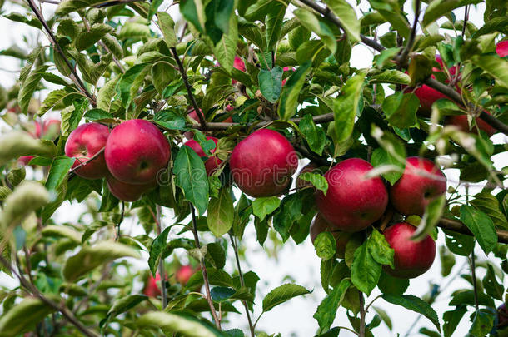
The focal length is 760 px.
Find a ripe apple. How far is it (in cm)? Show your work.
Position in the image: (352, 196)
Opposite edges: (349, 231), (355, 158)
Size in pixels = √((355 − 349)² + (231 − 158)²) = 73 px
Physical size ≈ 7.8 cm
Distance = focal length × physical size ÷ size in pixels = 760 × 7.8 ÷ 73 = 81.2 cm
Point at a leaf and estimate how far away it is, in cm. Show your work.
Position in the image: (94, 258)
Opposite edges: (62, 270), (129, 246)
Size in pixels = √((129 − 62)² + (270 − 246)²) = 71 px
Physical size ≈ 6.0 cm
Distance = focal length × physical size ÷ size in pixels = 760 × 6.0 ÷ 71 = 64.2 cm
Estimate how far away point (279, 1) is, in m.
0.727
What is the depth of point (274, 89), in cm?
77.3
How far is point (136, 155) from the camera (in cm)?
81.2
